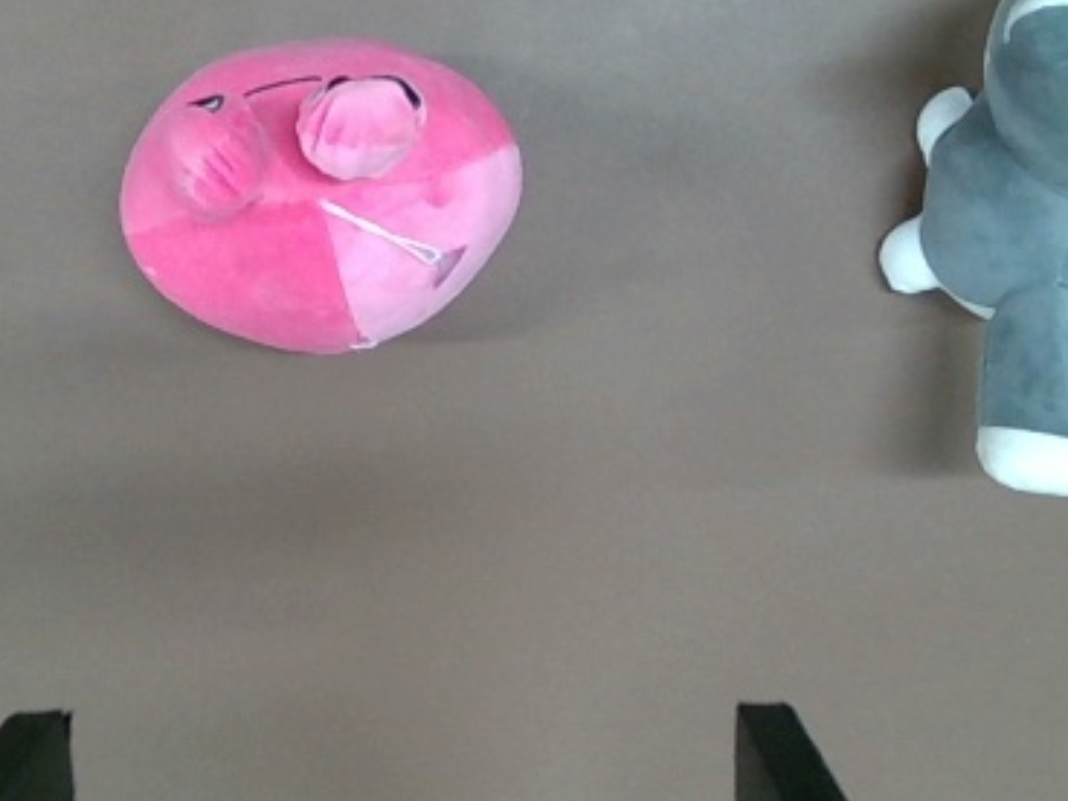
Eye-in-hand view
<question>Suppose a camera move to centre the pink toy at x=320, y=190 is too large. Which side of centre will the pink toy end up on, left or right?</question>
<answer>right</answer>
<question>If an object sitting exactly at the photo's centre swapped places with the pink toy, which way would that object move, left or right?</question>
<answer>left</answer>
